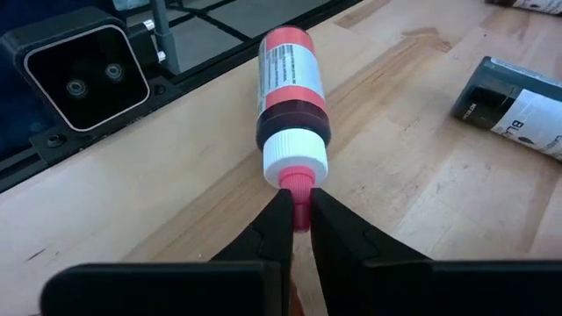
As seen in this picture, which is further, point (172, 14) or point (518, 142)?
point (172, 14)

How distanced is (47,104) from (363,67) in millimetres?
182

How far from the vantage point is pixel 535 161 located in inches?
5.82

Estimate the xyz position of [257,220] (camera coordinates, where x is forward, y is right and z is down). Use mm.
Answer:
(79, -6, 18)

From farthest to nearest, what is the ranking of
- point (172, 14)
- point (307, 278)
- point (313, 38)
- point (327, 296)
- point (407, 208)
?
point (172, 14) > point (313, 38) > point (407, 208) > point (307, 278) > point (327, 296)

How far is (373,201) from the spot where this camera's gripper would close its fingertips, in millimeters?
40

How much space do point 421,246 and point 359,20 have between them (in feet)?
0.65

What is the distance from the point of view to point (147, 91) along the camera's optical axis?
155 millimetres

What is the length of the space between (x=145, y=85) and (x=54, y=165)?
6.0 centimetres

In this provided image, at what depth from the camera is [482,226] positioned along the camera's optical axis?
0.12 m

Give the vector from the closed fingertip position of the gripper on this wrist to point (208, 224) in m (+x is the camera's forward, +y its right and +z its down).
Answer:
(0.013, -0.041, 0.011)

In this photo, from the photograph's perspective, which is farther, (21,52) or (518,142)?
(518,142)

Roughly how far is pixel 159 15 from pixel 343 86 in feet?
1.91

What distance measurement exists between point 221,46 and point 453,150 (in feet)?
5.25

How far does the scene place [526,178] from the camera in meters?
0.14

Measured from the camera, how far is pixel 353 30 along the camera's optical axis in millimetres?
233

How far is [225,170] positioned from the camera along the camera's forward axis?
0.462 feet

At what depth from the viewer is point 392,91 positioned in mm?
183

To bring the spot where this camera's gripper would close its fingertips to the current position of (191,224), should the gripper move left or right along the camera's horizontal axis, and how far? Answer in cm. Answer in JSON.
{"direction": "left", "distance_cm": 4.8}

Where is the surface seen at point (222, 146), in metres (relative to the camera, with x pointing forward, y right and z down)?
(0.151, -0.030, -0.005)

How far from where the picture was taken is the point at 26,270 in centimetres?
10.9

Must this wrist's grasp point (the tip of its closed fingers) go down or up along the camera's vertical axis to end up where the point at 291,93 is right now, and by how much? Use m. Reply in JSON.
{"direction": "up", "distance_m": 0.044}

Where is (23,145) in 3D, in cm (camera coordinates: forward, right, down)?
(15.1, -13.7, -0.6)

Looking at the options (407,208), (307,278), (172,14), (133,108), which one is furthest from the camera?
(172,14)

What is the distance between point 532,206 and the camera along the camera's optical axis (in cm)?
13.1

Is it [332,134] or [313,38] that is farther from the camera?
[313,38]

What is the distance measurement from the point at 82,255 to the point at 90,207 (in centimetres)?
2.2
